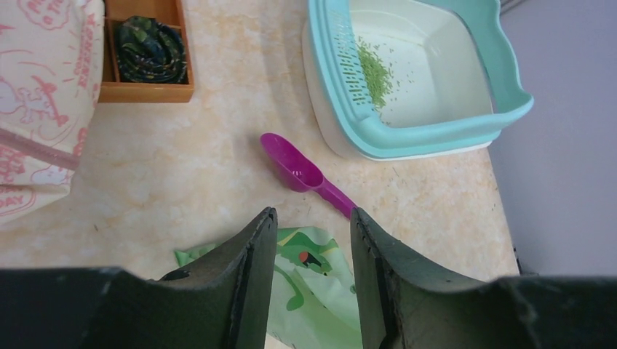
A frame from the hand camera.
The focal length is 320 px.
the point at [460, 54] camera distance: 75.1 cm
the point at [532, 82] distance from lens: 81.1 cm
the point at [540, 44] z distance from camera: 78.9 cm
